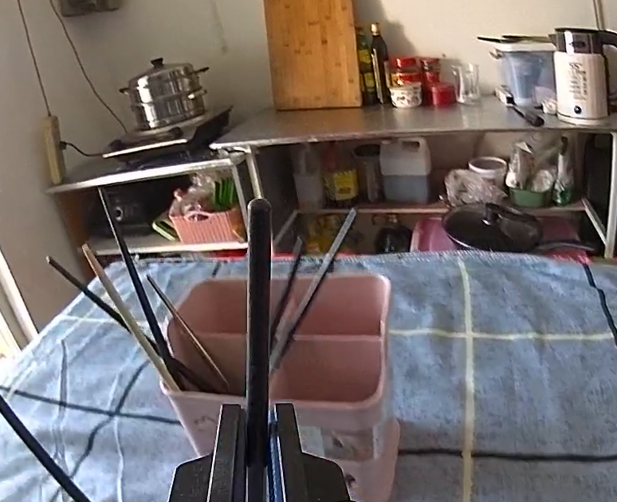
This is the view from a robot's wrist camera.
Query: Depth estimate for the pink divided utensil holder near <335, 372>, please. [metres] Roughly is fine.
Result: 0.32 m.
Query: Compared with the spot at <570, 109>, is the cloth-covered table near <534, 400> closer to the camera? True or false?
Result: True.
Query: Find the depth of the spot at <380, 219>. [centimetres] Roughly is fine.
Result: 172 cm.
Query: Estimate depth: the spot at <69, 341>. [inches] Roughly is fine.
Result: 23 in.
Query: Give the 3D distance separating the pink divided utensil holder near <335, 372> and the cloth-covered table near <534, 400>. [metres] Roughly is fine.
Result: 0.19 m.
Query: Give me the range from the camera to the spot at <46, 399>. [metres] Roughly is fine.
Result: 0.47 m.
